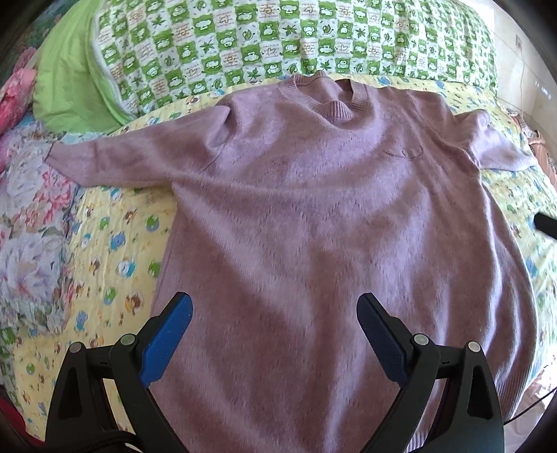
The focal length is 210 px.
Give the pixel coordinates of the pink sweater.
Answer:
[313,216]

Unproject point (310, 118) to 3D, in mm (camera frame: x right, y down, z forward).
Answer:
(55, -180, 299)

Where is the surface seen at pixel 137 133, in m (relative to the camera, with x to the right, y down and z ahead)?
(-0.288, -0.209, 0.344)

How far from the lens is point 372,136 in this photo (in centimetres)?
28.4

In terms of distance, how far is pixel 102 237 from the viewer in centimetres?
26.2

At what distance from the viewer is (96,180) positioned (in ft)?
1.000

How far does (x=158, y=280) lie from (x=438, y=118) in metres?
0.545

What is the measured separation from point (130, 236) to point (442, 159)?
1.665 feet

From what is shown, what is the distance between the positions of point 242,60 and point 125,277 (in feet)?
1.480

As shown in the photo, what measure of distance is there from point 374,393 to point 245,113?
416 millimetres

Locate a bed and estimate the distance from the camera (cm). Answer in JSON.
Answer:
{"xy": [115, 244], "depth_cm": 25.2}

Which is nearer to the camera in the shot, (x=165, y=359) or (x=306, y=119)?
(x=165, y=359)

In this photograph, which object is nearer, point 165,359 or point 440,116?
point 165,359

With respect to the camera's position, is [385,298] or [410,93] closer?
[385,298]

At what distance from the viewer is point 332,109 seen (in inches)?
12.21

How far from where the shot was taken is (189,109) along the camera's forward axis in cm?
37.1

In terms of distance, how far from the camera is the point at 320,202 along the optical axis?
0.783 ft

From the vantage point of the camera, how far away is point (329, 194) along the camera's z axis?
9.48 inches

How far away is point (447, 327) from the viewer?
0.519 feet
